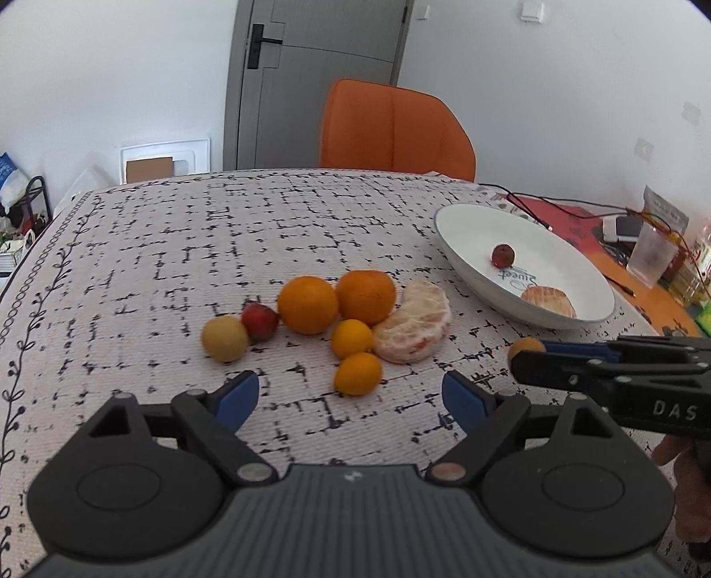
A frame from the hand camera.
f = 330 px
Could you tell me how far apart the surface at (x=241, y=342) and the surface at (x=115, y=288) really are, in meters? The distance is about 0.124 meters.
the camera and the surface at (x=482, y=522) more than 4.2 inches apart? No
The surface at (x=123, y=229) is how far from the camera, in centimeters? The camera is 27.4 centimeters from the surface at (x=123, y=229).
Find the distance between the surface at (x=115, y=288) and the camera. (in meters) That's 0.203 meters.
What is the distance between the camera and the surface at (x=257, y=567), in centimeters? 3.5 centimeters.
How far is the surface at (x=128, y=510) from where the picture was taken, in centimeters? The depth is 3.9 centimeters.
